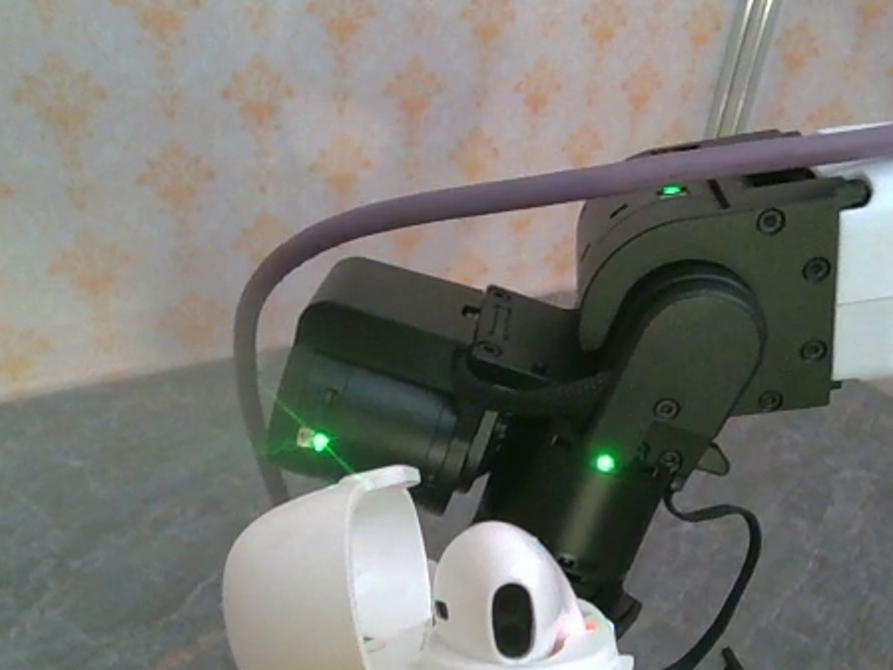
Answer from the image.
estimated width of the white earbud @ (507, 607) = 0.5in.
lens-to-white earbud @ (507, 607) distance = 2.5in.
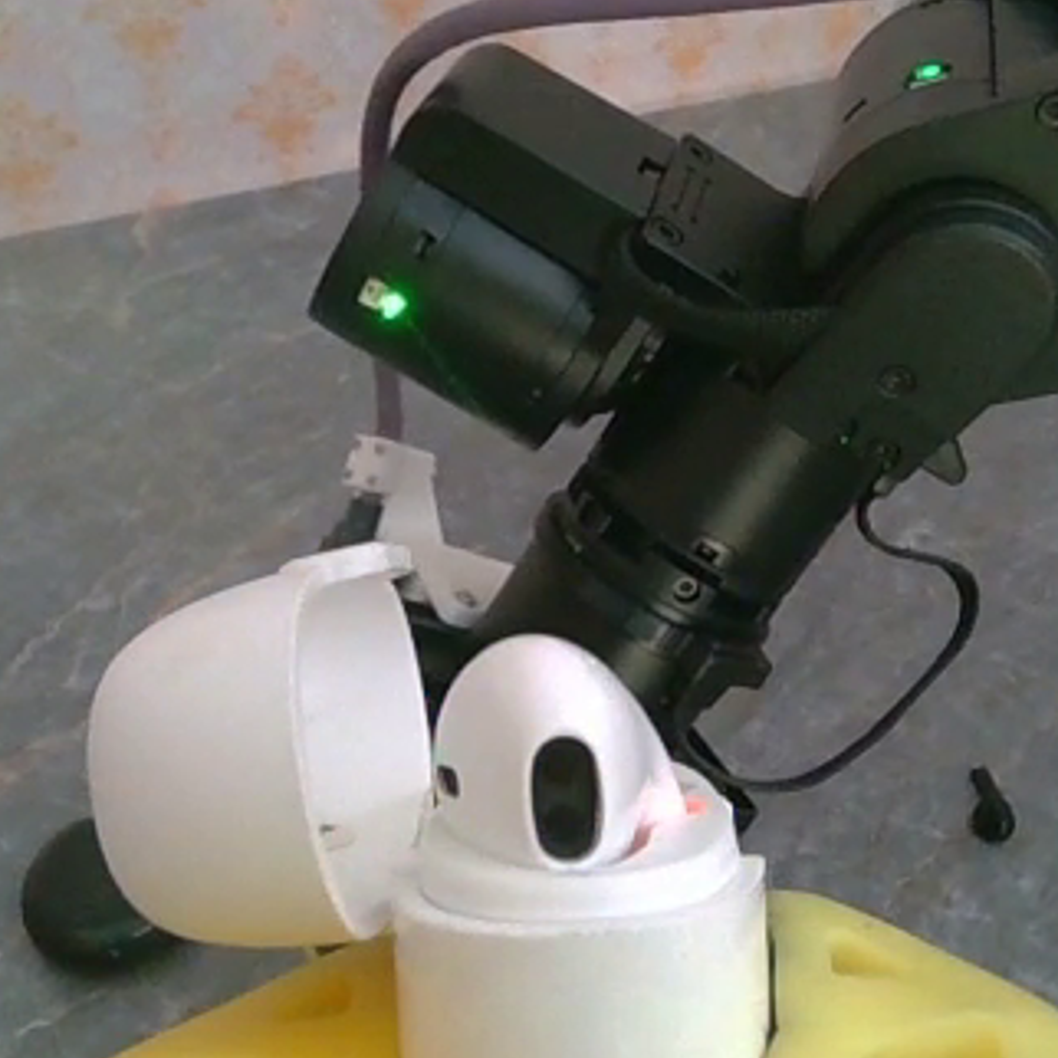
lens-to-white earbud @ (556, 777) distance = 2.6in.
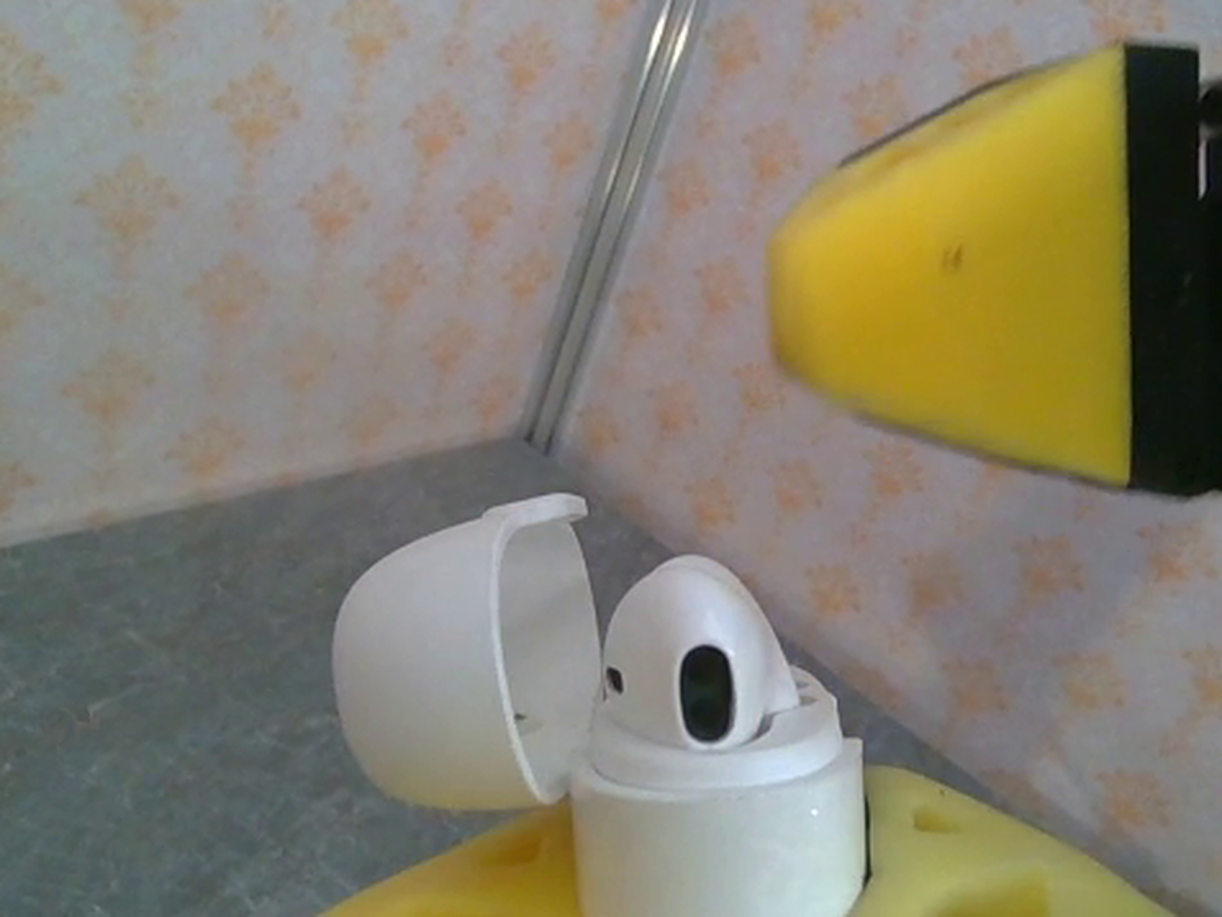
lens-to-earbud @ (699, 671) distance = 2.6in.
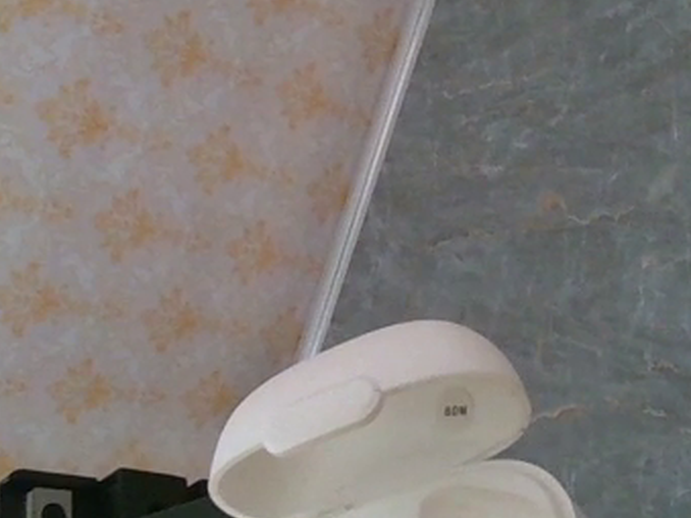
lens-to-lid @ (402, 402) distance = 3.9in.
